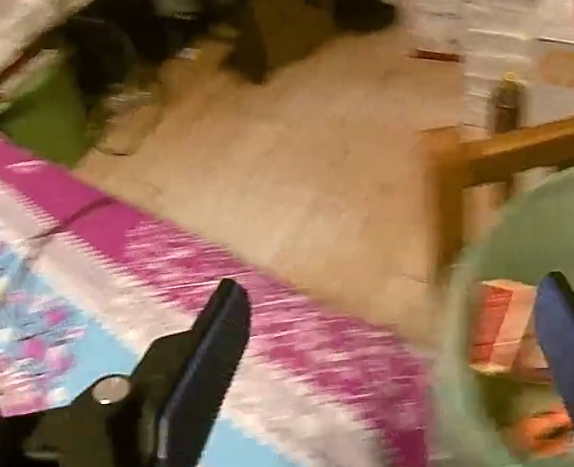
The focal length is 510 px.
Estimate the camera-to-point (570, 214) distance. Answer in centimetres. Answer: 31.4
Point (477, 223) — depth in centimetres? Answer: 39.9
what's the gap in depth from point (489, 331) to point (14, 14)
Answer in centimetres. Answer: 74.5
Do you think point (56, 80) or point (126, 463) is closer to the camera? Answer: point (126, 463)
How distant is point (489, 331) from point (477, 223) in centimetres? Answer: 14.7
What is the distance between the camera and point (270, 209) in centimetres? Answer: 111.0
